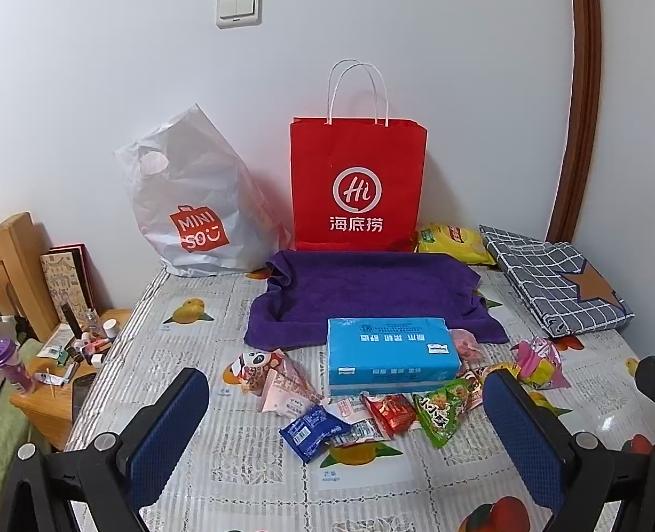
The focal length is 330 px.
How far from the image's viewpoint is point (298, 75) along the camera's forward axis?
0.563 meters

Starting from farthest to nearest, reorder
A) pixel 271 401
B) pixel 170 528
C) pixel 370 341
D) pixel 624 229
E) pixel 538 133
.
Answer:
pixel 538 133 > pixel 624 229 > pixel 370 341 > pixel 271 401 > pixel 170 528

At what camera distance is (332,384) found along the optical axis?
0.361 metres

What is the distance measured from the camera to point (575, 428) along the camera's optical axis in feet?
0.949

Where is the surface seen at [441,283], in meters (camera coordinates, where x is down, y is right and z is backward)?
(0.031, 0.204, -0.565)

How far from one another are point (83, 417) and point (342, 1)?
31.89 inches

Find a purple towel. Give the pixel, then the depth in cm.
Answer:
(368,299), 53.8 cm

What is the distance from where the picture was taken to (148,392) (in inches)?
14.29

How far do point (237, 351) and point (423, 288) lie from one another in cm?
32.9

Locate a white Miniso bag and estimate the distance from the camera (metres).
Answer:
(192, 205), 0.504 metres

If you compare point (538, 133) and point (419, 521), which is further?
point (538, 133)

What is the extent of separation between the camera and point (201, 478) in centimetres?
26.8

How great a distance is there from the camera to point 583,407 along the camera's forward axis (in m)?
0.314

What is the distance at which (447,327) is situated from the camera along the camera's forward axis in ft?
1.426

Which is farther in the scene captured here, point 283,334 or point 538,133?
point 538,133

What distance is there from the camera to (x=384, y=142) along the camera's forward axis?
510 millimetres

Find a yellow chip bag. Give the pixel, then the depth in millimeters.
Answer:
(450, 243), 639 millimeters

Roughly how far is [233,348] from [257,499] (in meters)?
0.226

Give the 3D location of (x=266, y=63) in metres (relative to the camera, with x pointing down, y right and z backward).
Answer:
(-0.394, -0.124, -0.545)

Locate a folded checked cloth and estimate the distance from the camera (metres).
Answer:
(559, 280), 0.561 metres

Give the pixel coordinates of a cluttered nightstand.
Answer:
[63,366]

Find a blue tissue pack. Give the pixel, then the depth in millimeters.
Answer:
[392,353], 360 millimeters

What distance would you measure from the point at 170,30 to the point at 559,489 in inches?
30.99
